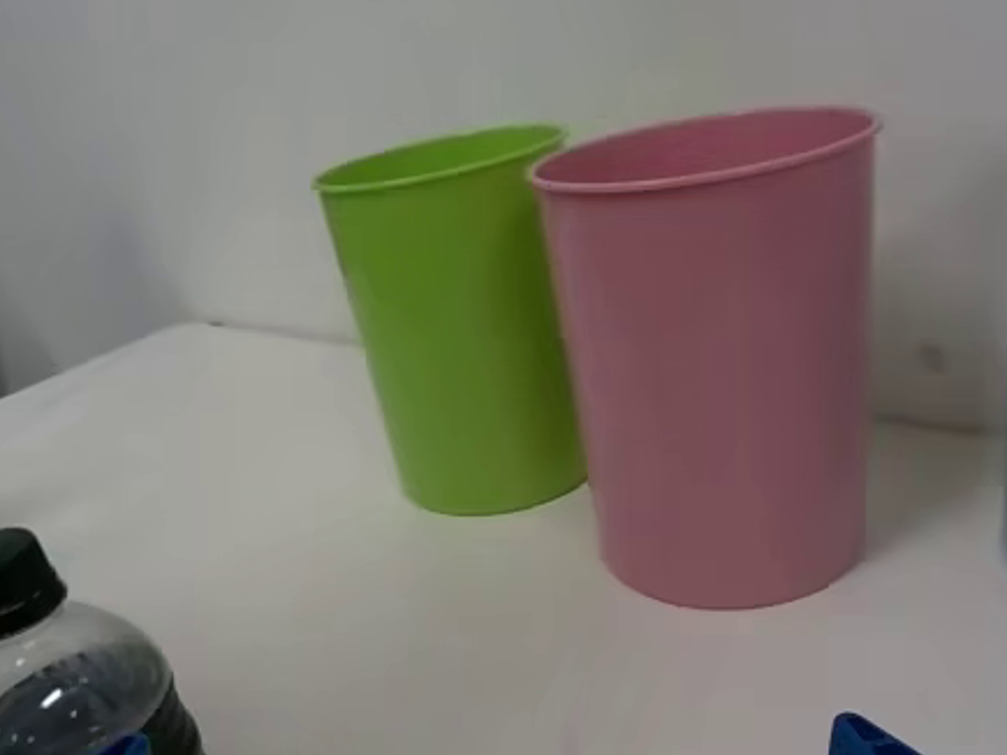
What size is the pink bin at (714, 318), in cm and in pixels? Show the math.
Physical size ≈ 26.5 cm
Opposite edges: (700, 119), (780, 601)
Size in pixels = √((780 - 700)² + (601 - 119)²) = 489 px
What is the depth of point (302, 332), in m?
1.04
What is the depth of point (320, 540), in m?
0.62
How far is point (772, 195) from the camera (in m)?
0.36
